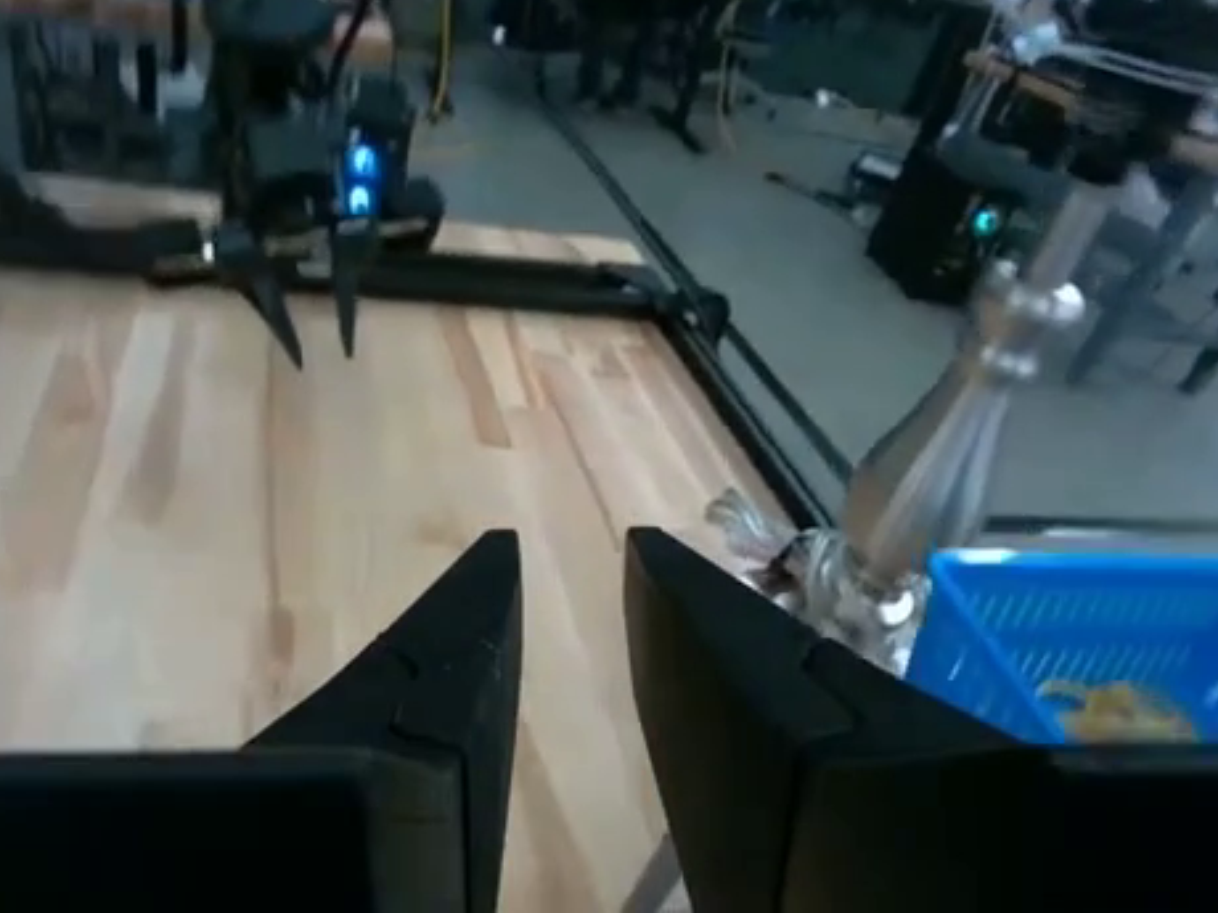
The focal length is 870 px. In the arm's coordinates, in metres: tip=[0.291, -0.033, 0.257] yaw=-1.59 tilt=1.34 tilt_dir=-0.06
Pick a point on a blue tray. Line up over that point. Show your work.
Blue tray: pixel (1211, 631)
Going straight down, the gripper lands: below the image
Gap right in the image ≈ 0.267 m
Gap up in the image ≈ 0.136 m
Image right, in the arm's axes = (cos(yaw), sin(yaw)) = (cos(-1.59), sin(-1.59)) = (-0.019, -1.000)
Image up, in the arm's axes = (-sin(yaw), cos(yaw)) = (1.000, -0.019)
Move = gap right · image right + gap up · image up = 0.267 · (-0.019, -1.000) + 0.136 · (1.000, -0.019) = (0.131, -0.270) m
Goal = tip + move = (0.291, -0.033) + (0.131, -0.270) = (0.422, -0.303) m
Distance to move = √(0.131² + (-0.270)²) = 0.300 m
Lined up before the move (within 0.02 m)? 0.300 ≥ 0.02, so no
